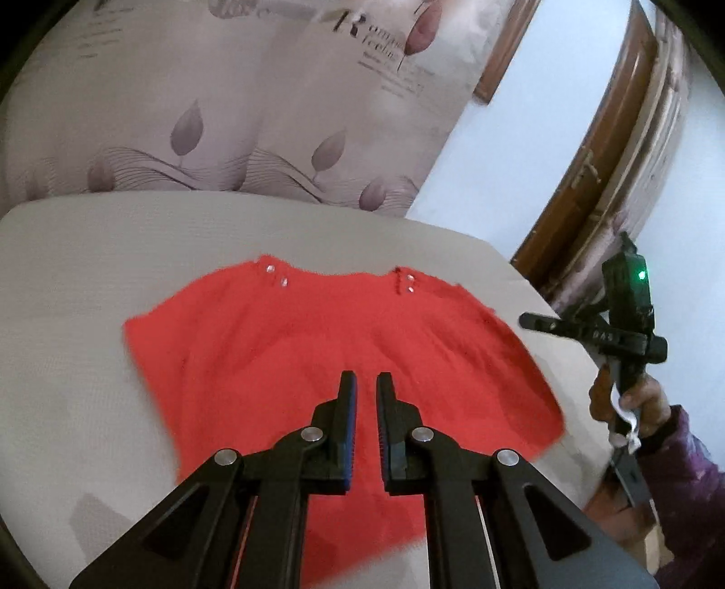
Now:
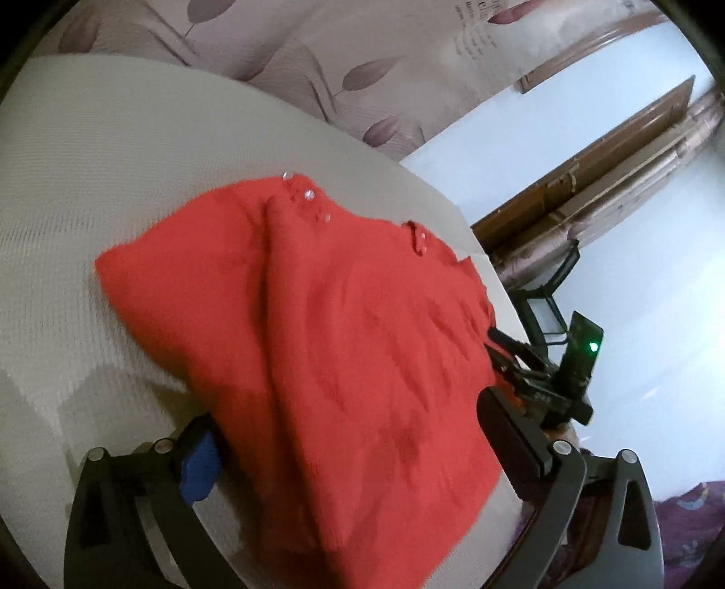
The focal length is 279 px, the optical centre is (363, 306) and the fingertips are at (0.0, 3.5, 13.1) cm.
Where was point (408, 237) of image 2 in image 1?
[391, 282]
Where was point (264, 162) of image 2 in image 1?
[244, 253]
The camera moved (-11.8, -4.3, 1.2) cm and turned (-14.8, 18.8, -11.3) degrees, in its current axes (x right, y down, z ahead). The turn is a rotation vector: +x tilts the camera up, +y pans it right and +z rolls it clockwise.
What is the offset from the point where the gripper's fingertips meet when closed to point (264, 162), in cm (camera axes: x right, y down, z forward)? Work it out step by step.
Same point in image 1: (244, 253)
Lens distortion: large, but it mostly cancels out here
Without the rotation = (244, 253) rotated by (14.8, -18.8, 11.3) degrees = (116, 105)
Disparity in x = 116 − 264 = -148 px
Pixels from centre = 116 − 363 = -247 px
Depth = (focal length × move right − pixels from centre × move ahead) ÷ disparity = (279 × (-11.8) − (-247) × 1.2) ÷ (-148) = (-3292.2 − (-296.4)) ÷ (-148) = -2995.8 ÷ (-148) = 20.2 cm
Right of the camera ≈ -8.3 cm
Down from the camera ≈ -12.1 cm
From the fingertips = (right, down, depth) − fingertips = (-8.3, -12.1, 20.2) − (0.0, 3.5, 13.1) = (-8.3, -15.6, 7.1) cm
Between the fingers? no
